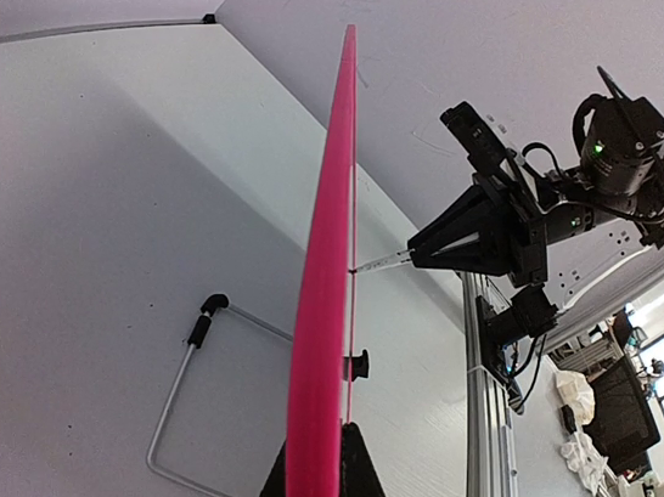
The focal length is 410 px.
Please tell me the depth of the surface at (315, 97) as seen from the camera. Measure in m. Answer: 0.744 meters
what is distance of the surface at (499, 374) to the camera
Measure in m. Answer: 0.637 meters
Calculate the distance from the surface at (286, 310) to the surface at (218, 345). Measure in m. Answer: 0.094 meters
